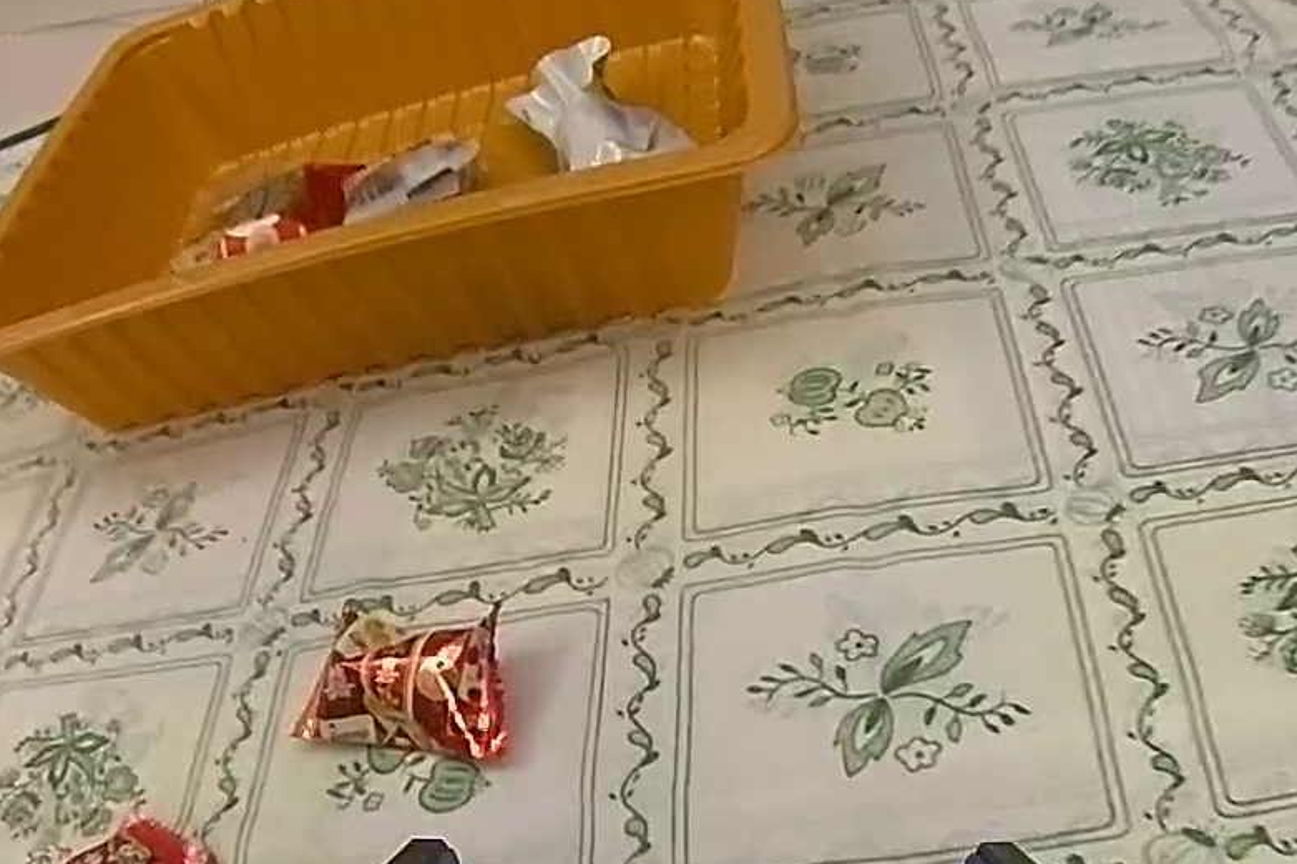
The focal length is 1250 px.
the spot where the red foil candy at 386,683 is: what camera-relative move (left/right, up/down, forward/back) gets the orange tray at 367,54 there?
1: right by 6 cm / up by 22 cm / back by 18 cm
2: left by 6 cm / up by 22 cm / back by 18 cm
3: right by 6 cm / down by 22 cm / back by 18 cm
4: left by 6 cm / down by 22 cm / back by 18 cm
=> 3: right by 6 cm / down by 22 cm / back by 18 cm
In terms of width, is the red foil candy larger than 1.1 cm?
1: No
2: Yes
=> 2: Yes
